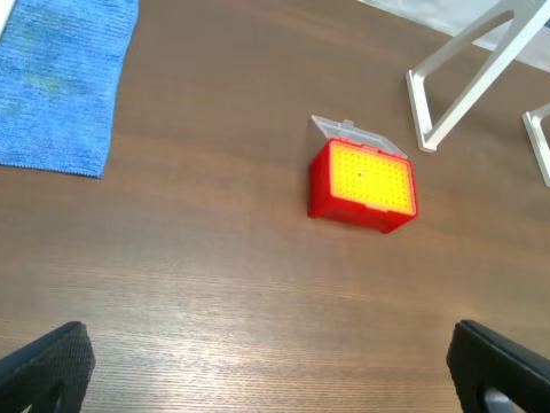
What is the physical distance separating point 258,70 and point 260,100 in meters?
0.06

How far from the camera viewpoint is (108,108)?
1.418ft

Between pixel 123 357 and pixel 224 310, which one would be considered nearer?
pixel 123 357

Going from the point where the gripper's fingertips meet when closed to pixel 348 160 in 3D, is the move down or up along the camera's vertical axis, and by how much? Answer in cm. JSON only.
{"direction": "up", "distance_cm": 9.3}

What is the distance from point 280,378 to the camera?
378 millimetres

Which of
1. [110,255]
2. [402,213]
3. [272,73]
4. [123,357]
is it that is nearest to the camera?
[123,357]

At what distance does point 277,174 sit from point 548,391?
42.9 centimetres

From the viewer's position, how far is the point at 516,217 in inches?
24.60

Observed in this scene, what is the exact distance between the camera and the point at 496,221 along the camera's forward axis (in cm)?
60.3

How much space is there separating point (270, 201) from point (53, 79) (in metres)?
0.29

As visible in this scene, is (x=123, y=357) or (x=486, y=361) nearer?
(x=486, y=361)

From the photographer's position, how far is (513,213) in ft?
2.06

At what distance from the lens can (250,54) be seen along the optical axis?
22.08 inches

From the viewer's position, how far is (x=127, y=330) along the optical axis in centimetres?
34.4

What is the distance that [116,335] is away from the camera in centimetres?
33.9

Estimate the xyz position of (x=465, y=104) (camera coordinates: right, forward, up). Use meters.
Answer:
(0.276, 0.547, 0.147)

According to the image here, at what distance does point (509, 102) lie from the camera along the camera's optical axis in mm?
775

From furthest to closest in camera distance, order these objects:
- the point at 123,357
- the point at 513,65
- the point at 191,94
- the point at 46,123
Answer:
the point at 513,65
the point at 191,94
the point at 46,123
the point at 123,357

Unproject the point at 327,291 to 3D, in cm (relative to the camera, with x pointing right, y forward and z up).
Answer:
(6.1, 43.9, -10.0)

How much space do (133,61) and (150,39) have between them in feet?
0.16

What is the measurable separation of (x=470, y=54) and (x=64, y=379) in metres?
0.93

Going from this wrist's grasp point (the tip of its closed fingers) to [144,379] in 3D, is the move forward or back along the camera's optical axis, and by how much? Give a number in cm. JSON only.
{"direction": "forward", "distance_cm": 23.7}

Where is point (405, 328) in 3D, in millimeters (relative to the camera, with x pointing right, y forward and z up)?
(158, 456, -149)

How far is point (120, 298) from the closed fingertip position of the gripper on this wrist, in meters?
0.30

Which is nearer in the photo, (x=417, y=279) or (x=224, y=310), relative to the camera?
(x=224, y=310)

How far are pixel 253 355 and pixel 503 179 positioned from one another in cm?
54.2

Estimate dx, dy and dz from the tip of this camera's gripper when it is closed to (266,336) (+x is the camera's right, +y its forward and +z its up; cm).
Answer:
(-0.6, 29.4, -10.1)
